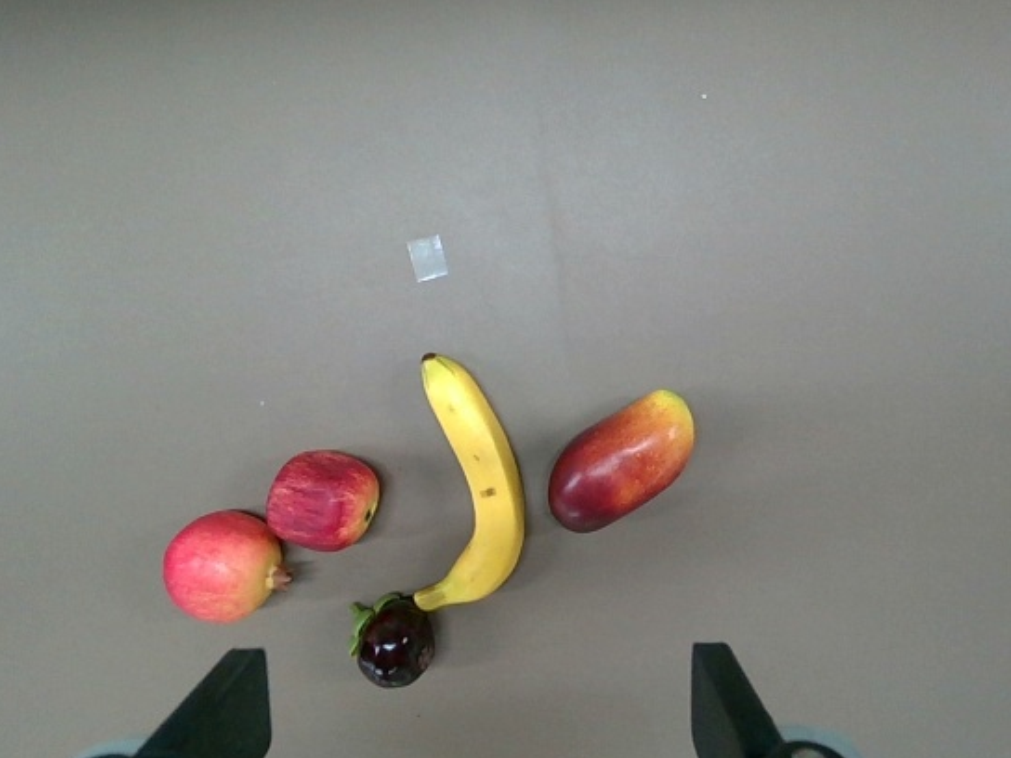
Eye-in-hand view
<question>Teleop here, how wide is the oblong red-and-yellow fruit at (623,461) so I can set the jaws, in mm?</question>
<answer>about 63 millimeters</answer>
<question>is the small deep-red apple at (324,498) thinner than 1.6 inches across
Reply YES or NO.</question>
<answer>NO</answer>
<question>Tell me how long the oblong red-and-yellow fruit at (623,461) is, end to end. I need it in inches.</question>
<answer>about 4.6 inches</answer>
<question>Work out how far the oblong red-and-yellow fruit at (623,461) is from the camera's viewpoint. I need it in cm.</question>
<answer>about 49.0 centimeters</answer>
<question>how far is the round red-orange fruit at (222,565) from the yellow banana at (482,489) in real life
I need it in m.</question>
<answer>about 0.185 meters</answer>
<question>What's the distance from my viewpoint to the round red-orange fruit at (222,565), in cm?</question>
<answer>about 49.2 centimeters</answer>
